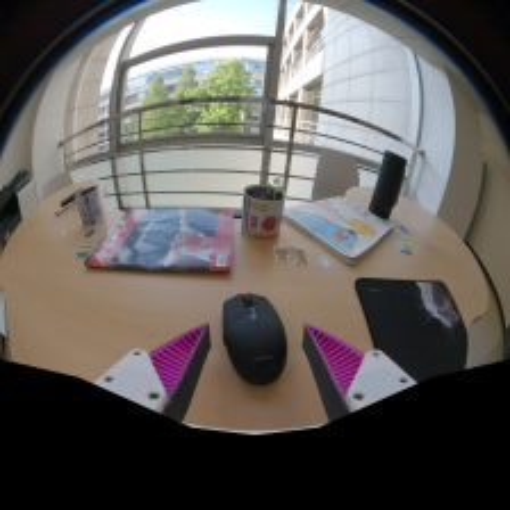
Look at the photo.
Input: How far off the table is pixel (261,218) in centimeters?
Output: 5.2 centimetres.
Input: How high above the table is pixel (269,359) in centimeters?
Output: 3.2 centimetres.
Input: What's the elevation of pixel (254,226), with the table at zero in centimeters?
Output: 3.4 centimetres.
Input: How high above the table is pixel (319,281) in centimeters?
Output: 0.0 centimetres.
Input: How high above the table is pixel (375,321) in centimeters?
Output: 0.0 centimetres.
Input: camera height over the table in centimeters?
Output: 20.7 centimetres.
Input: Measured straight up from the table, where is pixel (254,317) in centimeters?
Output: 3.5 centimetres.
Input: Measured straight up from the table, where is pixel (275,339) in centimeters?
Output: 3.6 centimetres.
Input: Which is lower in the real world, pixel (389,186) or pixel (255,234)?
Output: Pixel (255,234).
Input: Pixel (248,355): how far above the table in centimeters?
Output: 3.2 centimetres.
